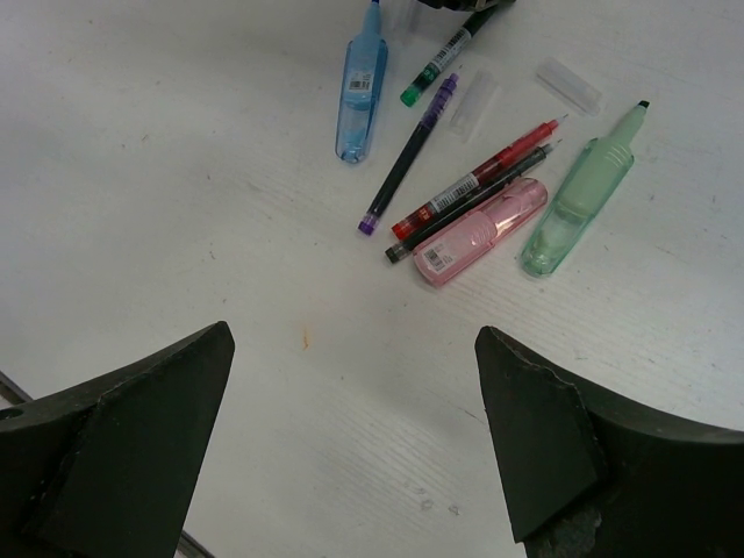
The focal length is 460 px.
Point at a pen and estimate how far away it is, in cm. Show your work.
Pixel: (440, 101)
Edge pixels: (364, 232), (455, 75)
Size in the image = sqrt((455 - 364)^2 + (232 - 75)^2) = 181 px
True size ≈ 11.5 cm
Depth = focal length * true size / size in the image = 460 * 11.5 / 181 = 29.2 cm
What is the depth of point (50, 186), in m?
0.351
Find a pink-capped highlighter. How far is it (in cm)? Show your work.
Pixel: (450, 250)
Edge pixels: (421, 272), (541, 182)
Size in the image = sqrt((541 - 421)^2 + (272 - 182)^2) = 150 px
True size ≈ 8.6 cm
Depth = focal length * true size / size in the image = 460 * 8.6 / 150 = 26.4 cm
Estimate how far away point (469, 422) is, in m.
0.255
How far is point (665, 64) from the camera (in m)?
0.262
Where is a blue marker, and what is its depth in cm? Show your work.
Pixel: (365, 51)
Edge pixels: (342, 78), (382, 84)
Size in the image = sqrt((382 - 342)^2 + (84 - 78)^2) = 40 px
True size ≈ 2.6 cm
Depth = focal length * true size / size in the image = 460 * 2.6 / 40 = 29.9 cm
